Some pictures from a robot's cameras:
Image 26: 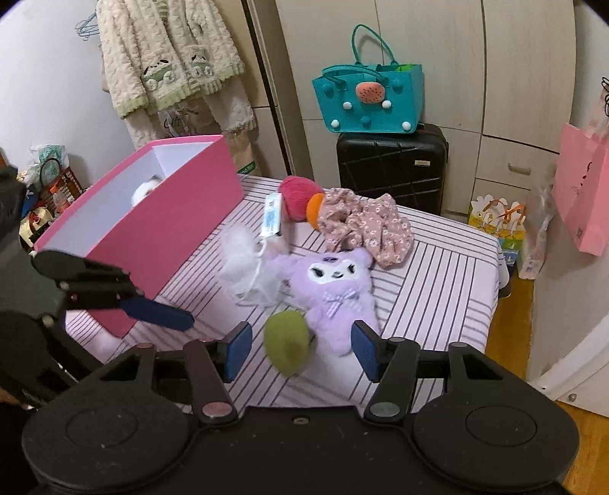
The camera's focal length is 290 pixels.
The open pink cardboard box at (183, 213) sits 324 mm from the camera.
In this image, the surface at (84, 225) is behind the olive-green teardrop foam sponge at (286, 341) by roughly 144 mm.
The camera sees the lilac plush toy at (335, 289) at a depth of 235 mm.
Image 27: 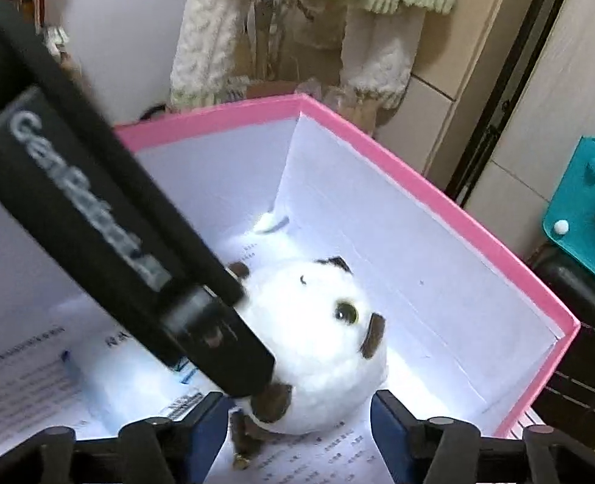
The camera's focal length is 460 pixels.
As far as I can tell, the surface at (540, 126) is 773 mm from the camera.
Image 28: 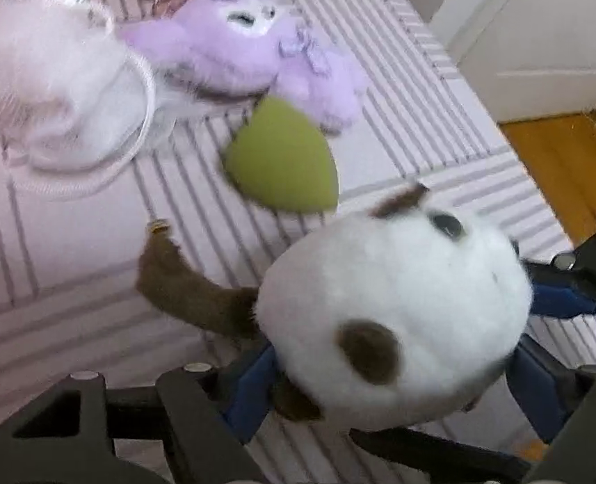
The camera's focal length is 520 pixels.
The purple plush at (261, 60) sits 213 mm from the camera.
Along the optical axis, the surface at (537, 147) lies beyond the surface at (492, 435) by 1096 mm.
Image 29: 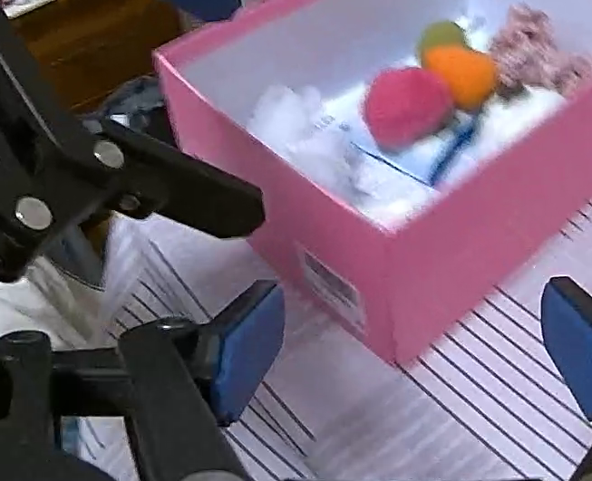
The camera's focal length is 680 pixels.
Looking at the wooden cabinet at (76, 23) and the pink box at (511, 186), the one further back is the wooden cabinet.
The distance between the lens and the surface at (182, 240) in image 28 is 201 mm.
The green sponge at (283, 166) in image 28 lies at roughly 202 mm from the camera.
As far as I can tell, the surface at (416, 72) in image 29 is 409 mm from the camera.
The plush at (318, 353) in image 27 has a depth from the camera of 155 mm.
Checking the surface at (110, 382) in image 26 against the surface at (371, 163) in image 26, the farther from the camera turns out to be the surface at (371, 163) in image 26.
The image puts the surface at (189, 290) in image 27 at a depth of 76 mm.
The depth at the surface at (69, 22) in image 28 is 168 mm.
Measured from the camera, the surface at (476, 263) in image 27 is 211 mm away.
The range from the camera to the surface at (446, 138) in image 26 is 828 mm.
